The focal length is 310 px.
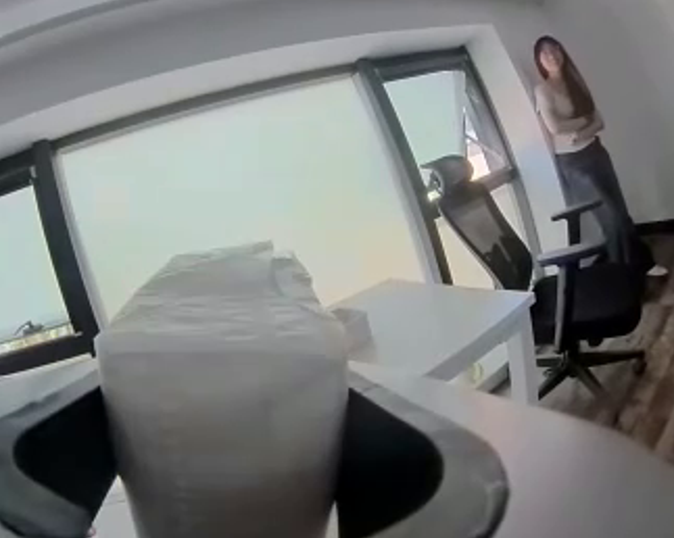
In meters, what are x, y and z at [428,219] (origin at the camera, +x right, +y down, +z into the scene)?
(0.483, -0.244, 1.695)

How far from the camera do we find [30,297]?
104.9 cm

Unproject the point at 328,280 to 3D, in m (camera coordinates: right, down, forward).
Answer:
(-0.039, 0.057, 1.587)

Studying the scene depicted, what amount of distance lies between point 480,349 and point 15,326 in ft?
6.17

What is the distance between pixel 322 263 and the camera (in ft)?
5.15

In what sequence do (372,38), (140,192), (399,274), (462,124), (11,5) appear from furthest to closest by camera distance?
(462,124) → (399,274) → (372,38) → (140,192) → (11,5)

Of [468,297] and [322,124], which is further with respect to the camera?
[322,124]

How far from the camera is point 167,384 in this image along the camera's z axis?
0.07 metres

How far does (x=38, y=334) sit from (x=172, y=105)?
1.34 m

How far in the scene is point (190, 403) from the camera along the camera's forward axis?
0.07m

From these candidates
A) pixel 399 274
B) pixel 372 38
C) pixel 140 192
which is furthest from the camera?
pixel 399 274

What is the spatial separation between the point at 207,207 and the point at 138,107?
1.802ft

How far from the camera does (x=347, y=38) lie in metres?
1.21

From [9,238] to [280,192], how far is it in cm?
135.7

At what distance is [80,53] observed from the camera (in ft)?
2.30

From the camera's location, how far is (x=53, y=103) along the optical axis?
0.68 metres

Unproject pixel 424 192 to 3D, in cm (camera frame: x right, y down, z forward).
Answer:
(47.0, -38.5, 168.5)

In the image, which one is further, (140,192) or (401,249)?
(401,249)

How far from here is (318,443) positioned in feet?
0.28

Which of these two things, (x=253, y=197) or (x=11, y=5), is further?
(x=253, y=197)

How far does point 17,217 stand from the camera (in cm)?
92.9

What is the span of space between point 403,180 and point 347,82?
0.63 metres

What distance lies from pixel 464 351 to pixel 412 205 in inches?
45.44
